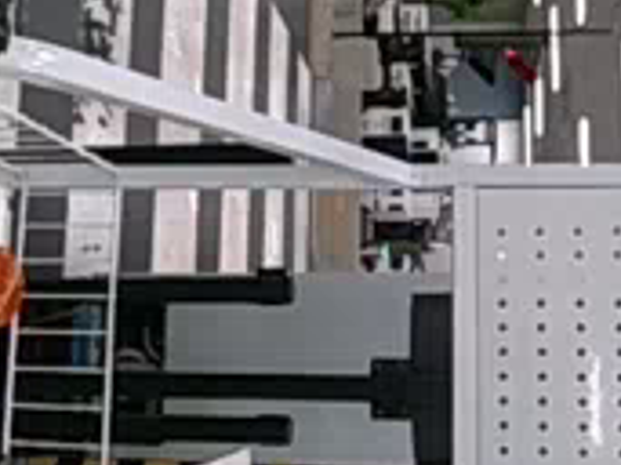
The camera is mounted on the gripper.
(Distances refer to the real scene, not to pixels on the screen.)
Straight-line distance, the spot at [383, 132] to the spot at [502, 96]: 126 cm.
In the depth comparison of the spot at [510, 452] and the spot at [292, 386], the closer one is the spot at [510, 452].
The distance between the lens and the spot at [383, 132] is 809 cm.
